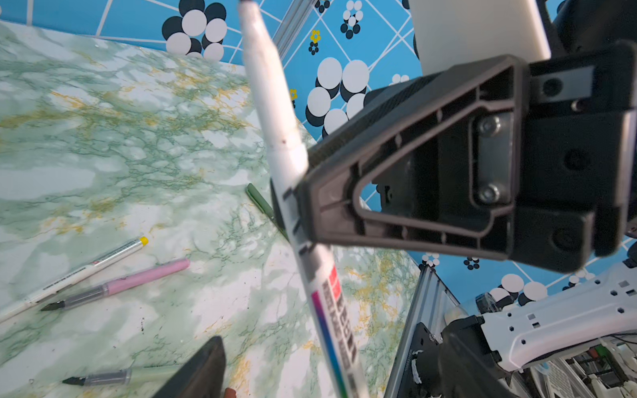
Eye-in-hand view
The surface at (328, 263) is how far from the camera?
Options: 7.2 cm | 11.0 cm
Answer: 7.2 cm
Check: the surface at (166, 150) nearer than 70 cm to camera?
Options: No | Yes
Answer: Yes
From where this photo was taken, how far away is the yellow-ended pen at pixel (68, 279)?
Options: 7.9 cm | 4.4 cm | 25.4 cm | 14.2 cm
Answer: 25.4 cm
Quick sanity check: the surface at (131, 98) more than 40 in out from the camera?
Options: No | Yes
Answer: No
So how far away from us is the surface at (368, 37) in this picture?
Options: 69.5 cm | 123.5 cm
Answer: 69.5 cm
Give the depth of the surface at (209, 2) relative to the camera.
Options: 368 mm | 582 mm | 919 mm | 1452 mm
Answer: 582 mm
